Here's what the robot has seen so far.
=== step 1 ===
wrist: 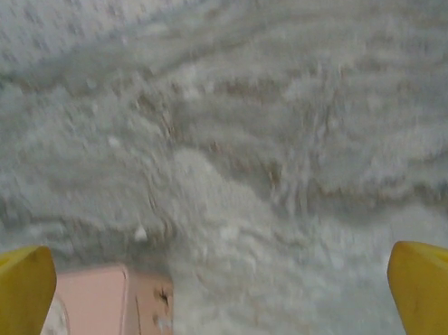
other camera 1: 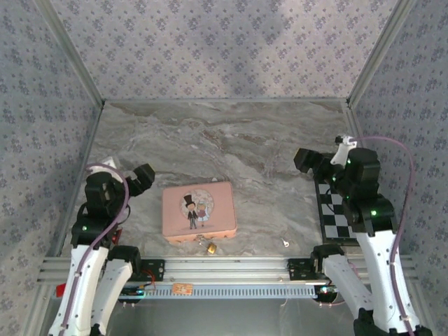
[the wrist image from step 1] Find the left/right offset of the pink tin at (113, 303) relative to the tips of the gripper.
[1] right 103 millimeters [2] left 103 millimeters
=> 2
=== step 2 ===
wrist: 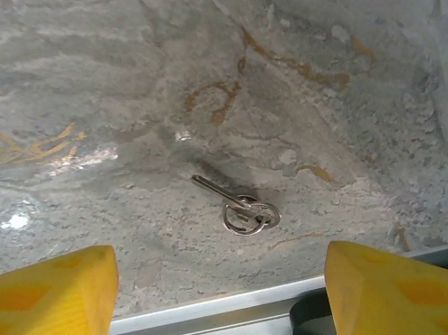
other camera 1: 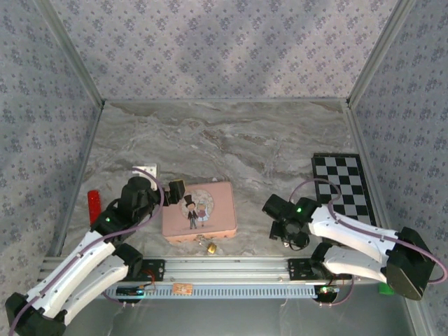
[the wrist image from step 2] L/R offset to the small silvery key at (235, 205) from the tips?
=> Right 5 millimeters
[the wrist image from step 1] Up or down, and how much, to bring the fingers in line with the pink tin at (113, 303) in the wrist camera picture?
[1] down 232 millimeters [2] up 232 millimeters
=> 1
